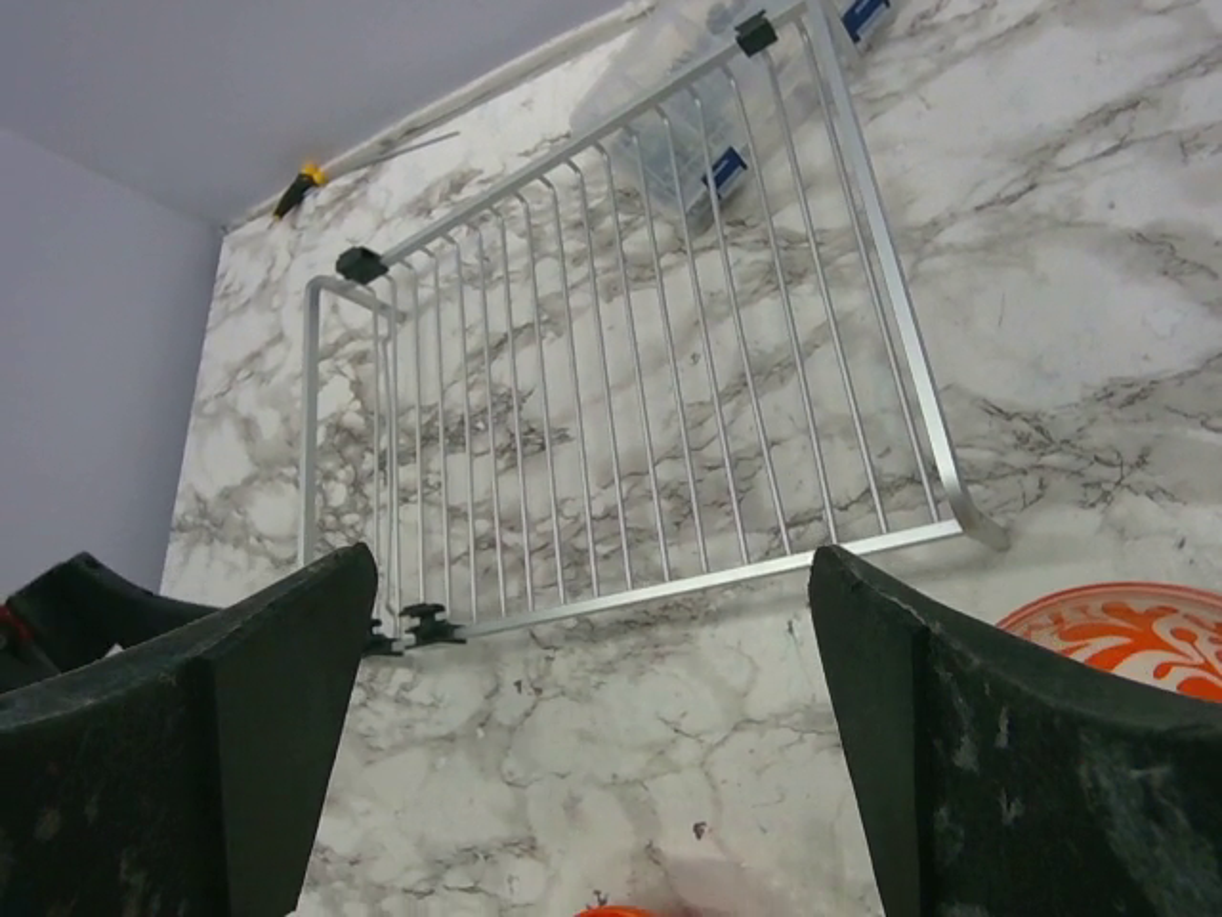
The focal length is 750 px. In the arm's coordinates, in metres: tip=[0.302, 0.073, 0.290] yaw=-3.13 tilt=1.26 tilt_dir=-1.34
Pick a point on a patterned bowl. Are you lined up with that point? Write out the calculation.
Patterned bowl: pixel (1142, 631)
Spot straight below the gripper: (922, 647)
Offset right in the picture ≈ 0.091 m
Offset up in the picture ≈ -0.005 m, ignoring height (the point only appears above the landing spot because of the viewpoint)
Picture right, in the arm's axes = (cos(yaw), sin(yaw)) = (cos(-3.13), sin(-3.13)) = (-1.000, -0.012)
Picture up, in the arm's axes = (-sin(yaw), cos(yaw)) = (0.012, -1.000)
Move = offset right * picture right + offset up * picture up = 0.091 * (-1.000, -0.012) + (-0.005) * (0.012, -1.000) = (-0.091, 0.004) m
New position = tip + move = (0.302, 0.073) + (-0.091, 0.004) = (0.211, 0.077) m
Length of the move = sqrt((-0.091)^2 + 0.004^2) = 0.091 m
Lined up (within 0.02 m)? 0.091 >= 0.02, so no
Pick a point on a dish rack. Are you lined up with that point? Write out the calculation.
Dish rack: pixel (625, 405)
Spot straight below the gripper: (922, 647)
Offset right in the picture ≈ -0.167 m
Offset up in the picture ≈ 0.168 m
Picture right, in the arm's axes = (cos(yaw), sin(yaw)) = (cos(-3.13), sin(-3.13)) = (-1.000, -0.012)
Picture up, in the arm's axes = (-sin(yaw), cos(yaw)) = (0.012, -1.000)
Move = offset right * picture right + offset up * picture up = -0.167 * (-1.000, -0.012) + 0.168 * (0.012, -1.000) = (0.169, -0.166) m
New position = tip + move = (0.302, 0.073) + (0.169, -0.166) = (0.471, -0.093) m
Length of the move = sqrt(0.169^2 + (-0.166)^2) = 0.237 m
Lined up (within 0.02 m)? 0.237 >= 0.02, so no
